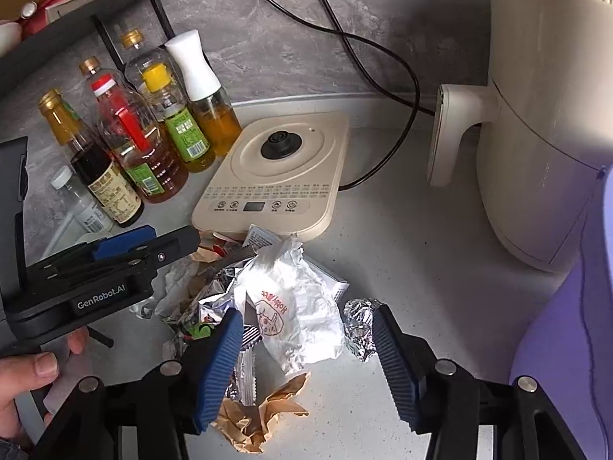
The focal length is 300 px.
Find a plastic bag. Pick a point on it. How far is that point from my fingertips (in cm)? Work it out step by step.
Where the fingertips would meet: at (308, 317), depth ≈ 12.9 cm
Plastic bag: at (299, 317), depth ≈ 20.7 cm
Ahead = object depth − fingertip depth = 20.7 − 12.9 = 7.8 cm
Right of the fingertips ≈ -0.6 cm
Down from the fingertips ≈ 2.2 cm
Straight-line distance = √(ahead² + right² + down²) = √(7.8² + (-0.6)² + 2.2²) = 8.1 cm
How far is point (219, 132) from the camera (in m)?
0.417
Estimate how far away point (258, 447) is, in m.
0.174
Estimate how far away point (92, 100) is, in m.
0.381
